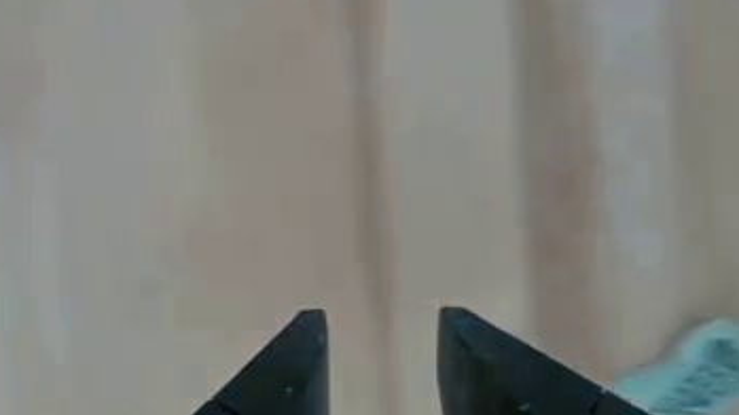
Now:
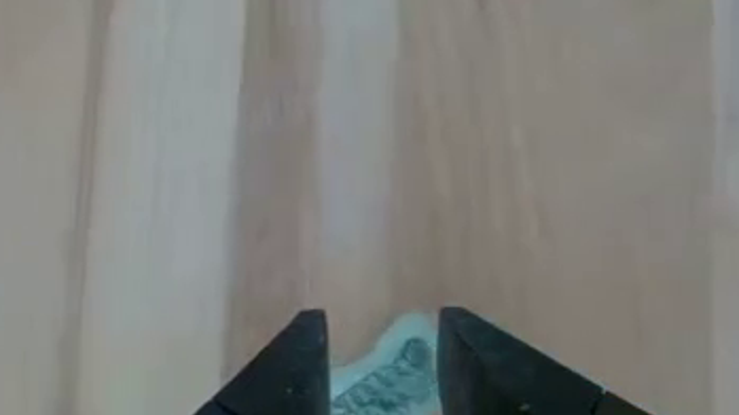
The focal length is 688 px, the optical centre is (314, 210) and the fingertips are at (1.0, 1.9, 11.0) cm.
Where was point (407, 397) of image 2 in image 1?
[720, 394]
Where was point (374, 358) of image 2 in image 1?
[678, 361]
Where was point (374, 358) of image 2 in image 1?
[678, 361]
